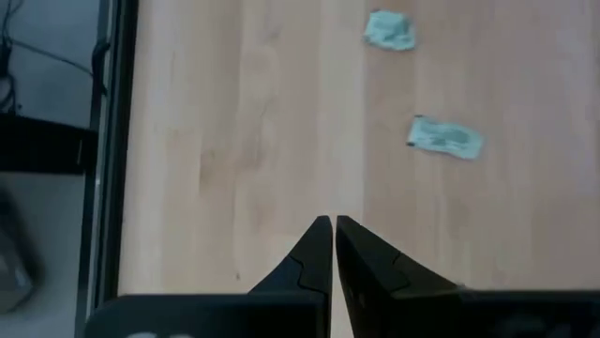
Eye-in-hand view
What's the physical length of the pale green Stevia packet seen at <444, 137>?
[A] 26 centimetres [B] 10 centimetres [C] 6 centimetres [D] 16 centimetres
=> [C] 6 centimetres
